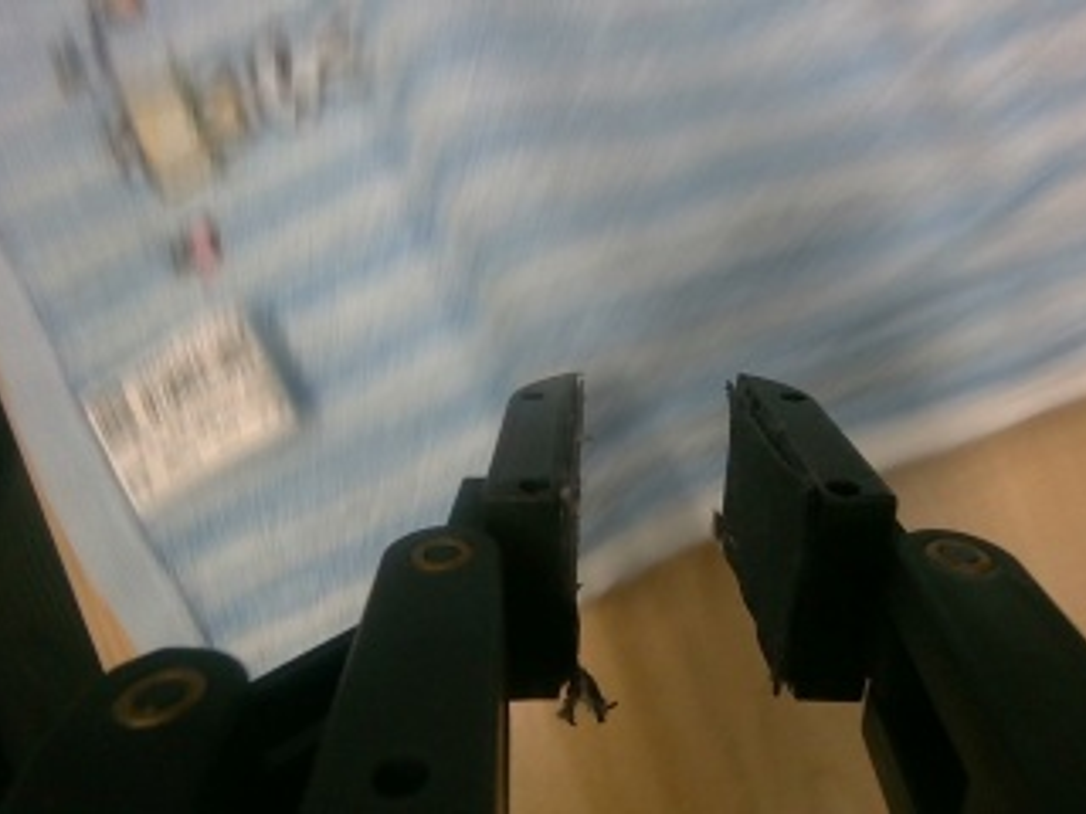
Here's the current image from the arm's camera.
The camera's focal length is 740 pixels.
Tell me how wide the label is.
roughly 2.9 cm
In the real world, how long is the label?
roughly 4.2 cm
